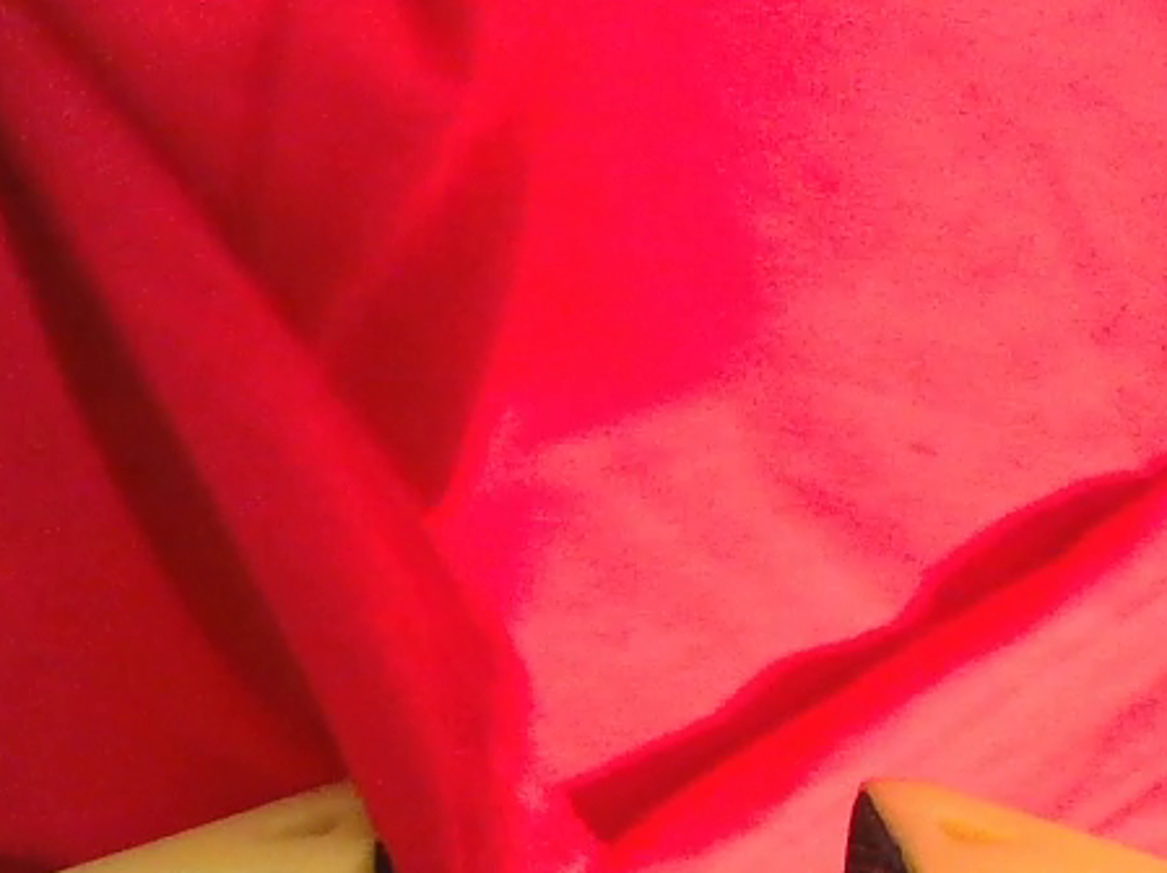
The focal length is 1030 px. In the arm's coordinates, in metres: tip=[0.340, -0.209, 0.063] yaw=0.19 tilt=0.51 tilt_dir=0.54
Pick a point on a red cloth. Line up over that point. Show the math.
Red cloth: at (453, 294)
Going straight down, the gripper lands at: (491, 640)
Offset right in the image ≈ -0.003 m
Offset up in the image ≈ 0.044 m
Image right, in the arm's axes = (cos(yaw), sin(yaw)) = (cos(0.19), sin(0.19)) = (0.982, 0.189)
Image up, in the arm's axes = (-sin(yaw), cos(yaw)) = (-0.189, 0.982)
Move = offset right × image right + offset up × image up = -0.003 × (0.982, 0.189) + 0.044 × (-0.189, 0.982) = (-0.011, 0.043) m
New position = tip + move = (0.340, -0.209) + (-0.011, 0.043) = (0.329, -0.166) m
Length of the move = √((-0.011)² + 0.043²) = 0.044 m
Already lined up (within 0.02 m)? 0.044 ≥ 0.02, so no
